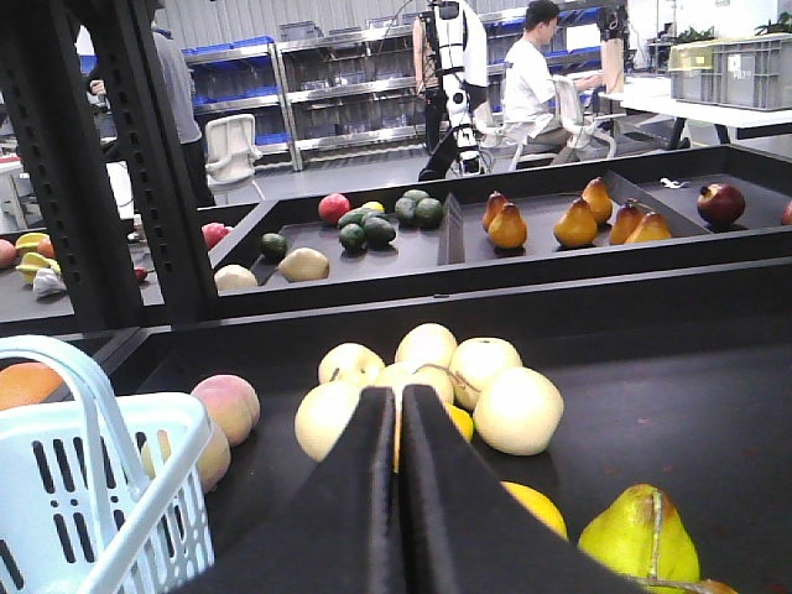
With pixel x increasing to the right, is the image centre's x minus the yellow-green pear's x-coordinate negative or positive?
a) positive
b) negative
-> b
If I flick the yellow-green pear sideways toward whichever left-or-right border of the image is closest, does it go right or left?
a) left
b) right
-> b
